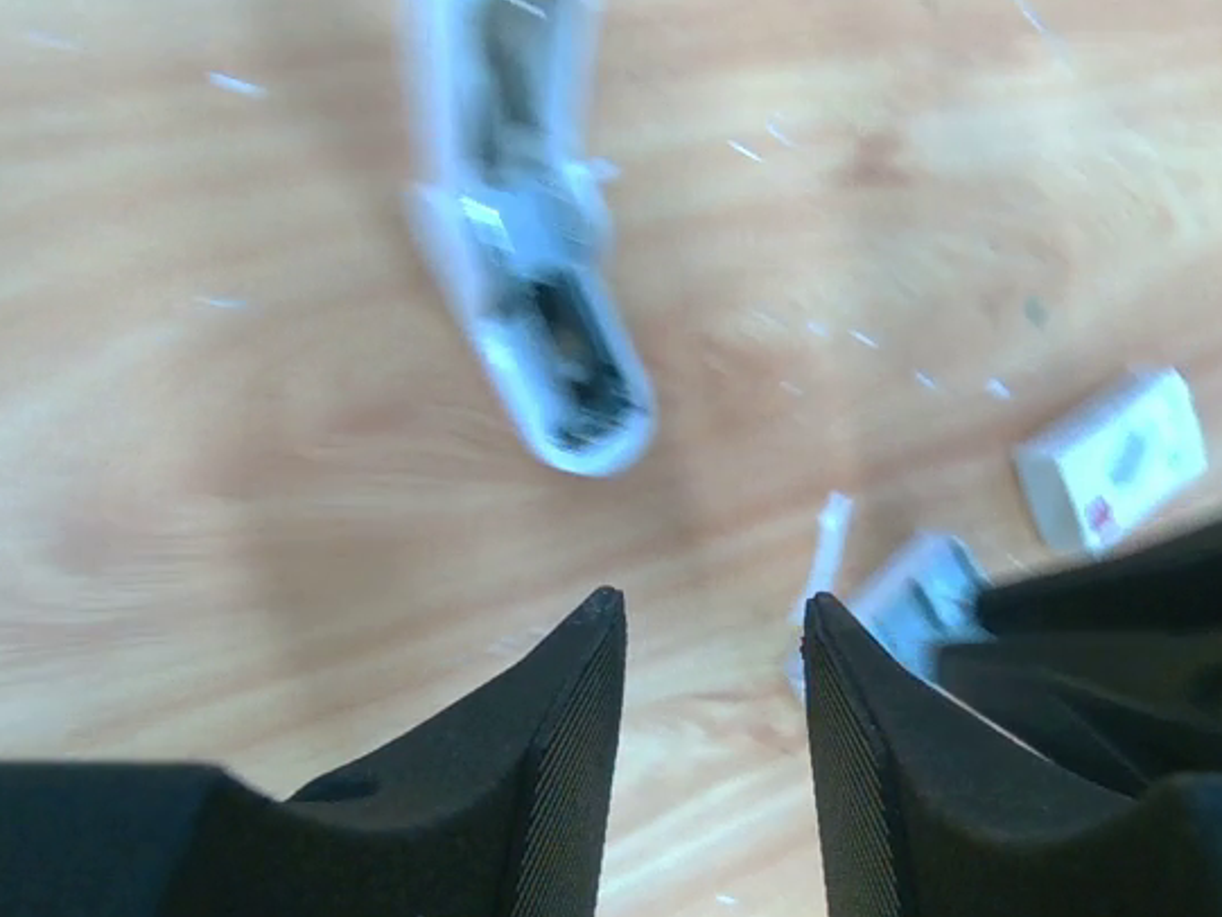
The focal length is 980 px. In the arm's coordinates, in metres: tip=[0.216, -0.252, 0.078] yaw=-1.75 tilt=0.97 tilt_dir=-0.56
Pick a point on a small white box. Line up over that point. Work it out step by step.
Small white box: pixel (1114, 459)
Spot straight below the gripper: (560, 574)
Error right in the image ≈ 0.150 m
Error up in the image ≈ 0.029 m
Image right, in the arm's axes = (cos(yaw), sin(yaw)) = (cos(-1.75), sin(-1.75)) = (-0.178, -0.984)
Image up, in the arm's axes = (-sin(yaw), cos(yaw)) = (0.984, -0.178)
Move = error right · image right + error up · image up = 0.150 · (-0.178, -0.984) + 0.029 · (0.984, -0.178) = (0.002, -0.153) m
Goal = tip + move = (0.216, -0.252) + (0.002, -0.153) = (0.218, -0.405) m
Distance to move = √(0.002² + (-0.153)²) = 0.153 m
Lined up already (within 0.02 m)? 0.153 ≥ 0.02, so no
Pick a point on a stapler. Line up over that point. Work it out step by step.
Stapler: pixel (509, 215)
Spot straight below the gripper: (560, 574)
Error right in the image ≈ -0.021 m
Error up in the image ≈ 0.068 m
Image right, in the arm's axes = (cos(yaw), sin(yaw)) = (cos(-1.75), sin(-1.75)) = (-0.178, -0.984)
Image up, in the arm's axes = (-sin(yaw), cos(yaw)) = (0.984, -0.178)
Move = error right · image right + error up · image up = -0.021 · (-0.178, -0.984) + 0.068 · (0.984, -0.178) = (0.071, 0.009) m
Goal = tip + move = (0.216, -0.252) + (0.071, 0.009) = (0.287, -0.243) m
Distance to move = √(0.071² + 0.009²) = 0.072 m
Lined up already (within 0.02 m)? 0.072 ≥ 0.02, so no
